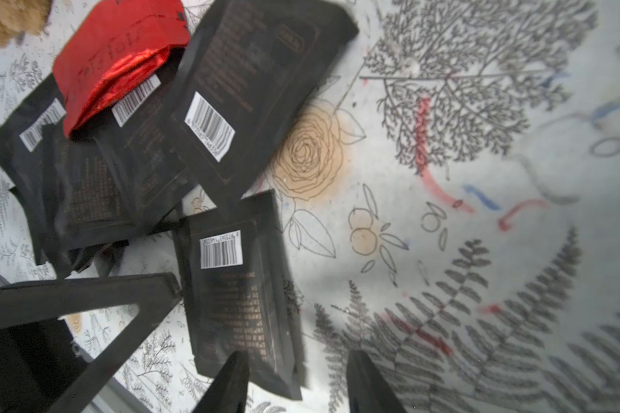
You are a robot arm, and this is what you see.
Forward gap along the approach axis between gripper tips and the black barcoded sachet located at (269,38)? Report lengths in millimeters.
Approximately 65 mm.
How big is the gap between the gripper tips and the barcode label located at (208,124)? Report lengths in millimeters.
Approximately 108 mm.
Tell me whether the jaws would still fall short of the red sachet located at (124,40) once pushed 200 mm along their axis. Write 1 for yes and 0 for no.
0
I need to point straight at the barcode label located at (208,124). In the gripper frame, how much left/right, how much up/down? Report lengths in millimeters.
45 mm left; 70 mm up.
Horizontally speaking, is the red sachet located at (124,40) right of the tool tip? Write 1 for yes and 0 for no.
0
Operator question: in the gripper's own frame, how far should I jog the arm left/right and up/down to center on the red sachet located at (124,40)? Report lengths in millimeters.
93 mm left; 106 mm up.
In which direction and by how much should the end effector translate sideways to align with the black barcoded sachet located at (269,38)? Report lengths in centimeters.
1.3 cm left.
